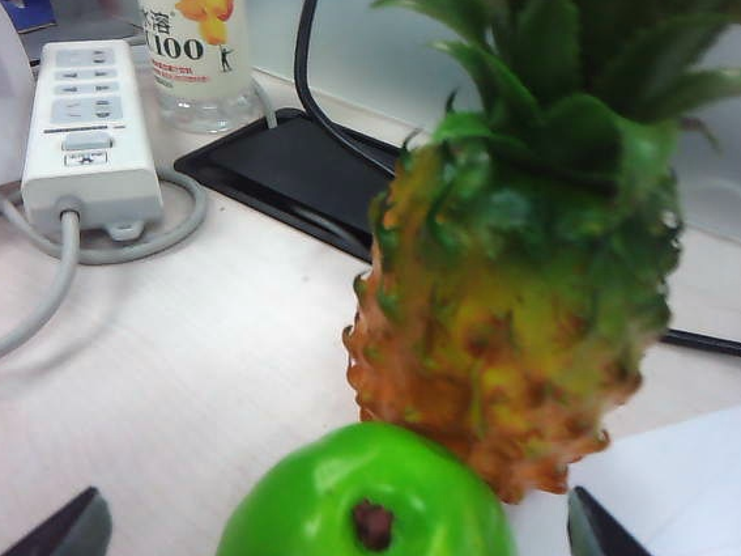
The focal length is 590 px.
[INFO] left or right from the fingertips to the power strip located at (80, 128): left
[INFO] lateral correction for the pineapple located at (516, 330): right
[INFO] fingertip plane to the pineapple located at (516, 330) (millimetres): 55
[INFO] the power strip located at (80, 128) distance along gripper axis (millimetres): 226
[INFO] fingertip-to-apple located at (373, 516) distance (millimetres): 39
